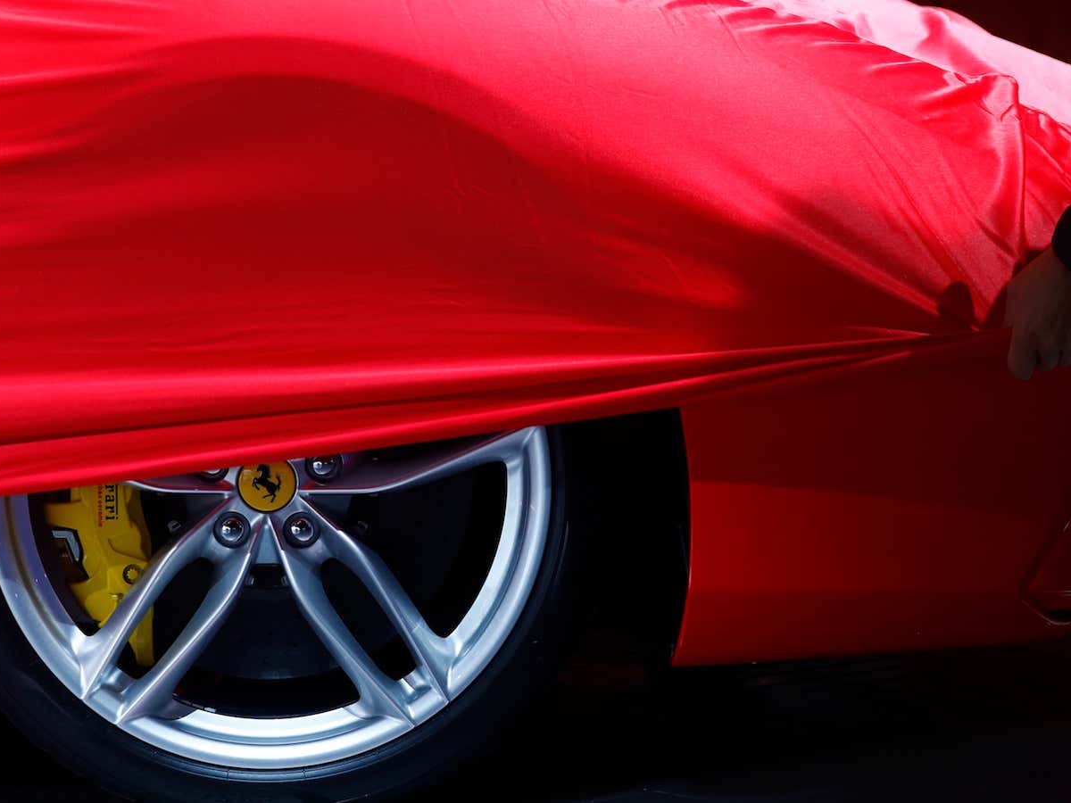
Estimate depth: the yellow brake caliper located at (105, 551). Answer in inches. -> 60.4 in
